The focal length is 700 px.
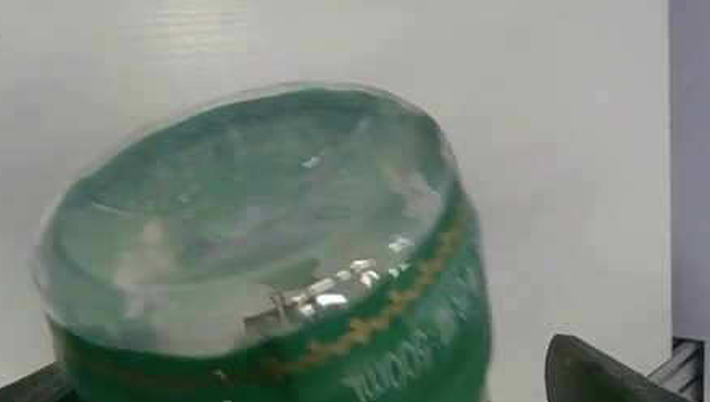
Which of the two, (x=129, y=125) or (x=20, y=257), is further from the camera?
(x=129, y=125)

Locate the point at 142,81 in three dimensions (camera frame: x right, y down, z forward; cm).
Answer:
(-9.5, -5.3, 32.4)

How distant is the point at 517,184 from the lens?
0.51 metres

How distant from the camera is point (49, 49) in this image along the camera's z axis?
298mm

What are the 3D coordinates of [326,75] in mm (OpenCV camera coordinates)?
(-15, -68, 390)

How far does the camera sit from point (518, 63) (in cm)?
49.5

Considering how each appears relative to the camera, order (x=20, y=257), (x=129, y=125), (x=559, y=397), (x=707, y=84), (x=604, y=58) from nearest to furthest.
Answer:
(x=559, y=397) → (x=20, y=257) → (x=129, y=125) → (x=604, y=58) → (x=707, y=84)

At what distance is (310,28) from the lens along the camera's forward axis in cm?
38.1

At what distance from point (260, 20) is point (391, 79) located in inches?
3.64

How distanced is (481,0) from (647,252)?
313 millimetres

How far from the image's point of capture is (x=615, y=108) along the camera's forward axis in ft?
1.91

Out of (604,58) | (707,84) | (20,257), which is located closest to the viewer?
(20,257)

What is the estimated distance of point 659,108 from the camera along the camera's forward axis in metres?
0.63

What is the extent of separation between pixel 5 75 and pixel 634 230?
1.705 feet

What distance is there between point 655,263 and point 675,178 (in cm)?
10.5

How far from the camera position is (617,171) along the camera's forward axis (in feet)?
1.95

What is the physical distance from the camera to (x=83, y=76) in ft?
1.01

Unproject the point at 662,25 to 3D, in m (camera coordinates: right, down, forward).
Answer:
(0.268, -0.152, 0.618)

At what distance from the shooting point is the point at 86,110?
0.31 meters

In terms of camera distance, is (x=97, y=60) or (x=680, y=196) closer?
(x=97, y=60)

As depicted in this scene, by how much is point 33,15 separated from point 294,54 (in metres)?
0.13

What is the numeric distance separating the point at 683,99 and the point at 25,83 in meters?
0.60

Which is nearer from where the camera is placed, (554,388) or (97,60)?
(554,388)
